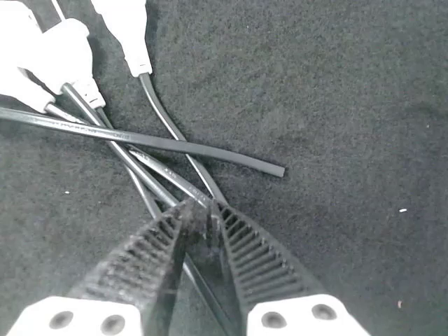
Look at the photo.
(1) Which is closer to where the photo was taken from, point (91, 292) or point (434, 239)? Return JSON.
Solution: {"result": "point (91, 292)"}
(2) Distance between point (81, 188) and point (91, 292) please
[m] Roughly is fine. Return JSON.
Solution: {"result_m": 0.07}
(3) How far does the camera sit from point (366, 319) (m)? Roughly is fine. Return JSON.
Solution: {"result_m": 0.13}
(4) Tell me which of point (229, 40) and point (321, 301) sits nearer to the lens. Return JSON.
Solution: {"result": "point (321, 301)"}
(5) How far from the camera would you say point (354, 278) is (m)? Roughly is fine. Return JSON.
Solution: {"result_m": 0.13}
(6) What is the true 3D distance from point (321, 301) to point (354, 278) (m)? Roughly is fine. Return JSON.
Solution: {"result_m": 0.06}
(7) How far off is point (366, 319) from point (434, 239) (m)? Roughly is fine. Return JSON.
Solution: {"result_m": 0.04}
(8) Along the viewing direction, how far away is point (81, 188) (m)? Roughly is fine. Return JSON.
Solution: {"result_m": 0.14}
